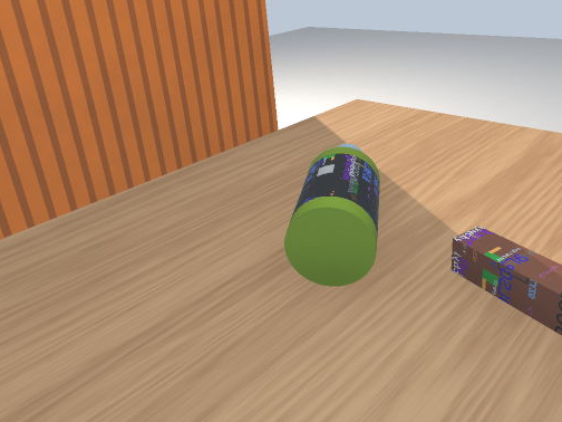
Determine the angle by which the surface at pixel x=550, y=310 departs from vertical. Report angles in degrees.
0

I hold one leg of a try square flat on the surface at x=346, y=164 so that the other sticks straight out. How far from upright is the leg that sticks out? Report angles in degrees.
12

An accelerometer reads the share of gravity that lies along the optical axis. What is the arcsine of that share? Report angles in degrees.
28

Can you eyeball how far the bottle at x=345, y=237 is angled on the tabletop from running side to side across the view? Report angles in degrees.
79

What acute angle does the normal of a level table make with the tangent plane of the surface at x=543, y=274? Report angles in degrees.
90

